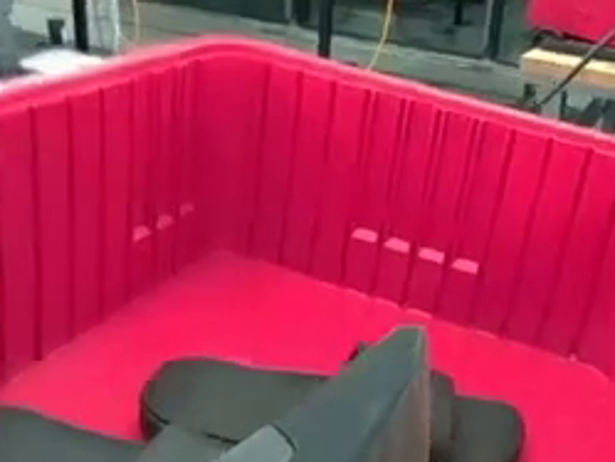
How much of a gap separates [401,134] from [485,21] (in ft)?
15.25

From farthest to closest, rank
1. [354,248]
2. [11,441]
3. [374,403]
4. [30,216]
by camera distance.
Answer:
[354,248] > [30,216] > [11,441] > [374,403]

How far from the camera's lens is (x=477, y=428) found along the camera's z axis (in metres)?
0.55

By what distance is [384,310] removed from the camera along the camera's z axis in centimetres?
74.2

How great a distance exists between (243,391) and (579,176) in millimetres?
311

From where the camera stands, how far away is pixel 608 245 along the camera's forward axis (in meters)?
0.64

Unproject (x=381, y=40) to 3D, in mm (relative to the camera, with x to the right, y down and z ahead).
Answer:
(501, -1260, 5308)

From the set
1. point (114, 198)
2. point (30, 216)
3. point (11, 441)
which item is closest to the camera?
point (11, 441)

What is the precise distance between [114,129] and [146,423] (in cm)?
21.9

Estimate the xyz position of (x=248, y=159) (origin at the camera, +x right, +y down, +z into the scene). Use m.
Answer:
(-0.051, -0.067, 0.777)

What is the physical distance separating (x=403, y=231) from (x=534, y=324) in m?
0.14

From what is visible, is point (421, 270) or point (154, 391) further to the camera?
point (421, 270)

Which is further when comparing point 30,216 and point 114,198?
point 114,198

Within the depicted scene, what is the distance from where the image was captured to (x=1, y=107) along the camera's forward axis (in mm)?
537

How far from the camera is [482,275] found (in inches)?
27.59

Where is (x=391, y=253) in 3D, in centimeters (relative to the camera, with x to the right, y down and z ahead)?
(7.9, 2.0, 73.8)

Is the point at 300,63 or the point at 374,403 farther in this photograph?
the point at 300,63

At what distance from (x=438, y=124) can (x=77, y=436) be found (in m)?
0.36

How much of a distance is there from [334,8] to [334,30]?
14.7cm

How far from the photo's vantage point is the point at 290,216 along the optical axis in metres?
0.78

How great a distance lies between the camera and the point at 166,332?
68.1 centimetres

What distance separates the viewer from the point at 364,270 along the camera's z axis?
2.485 ft

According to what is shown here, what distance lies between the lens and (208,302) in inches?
28.76
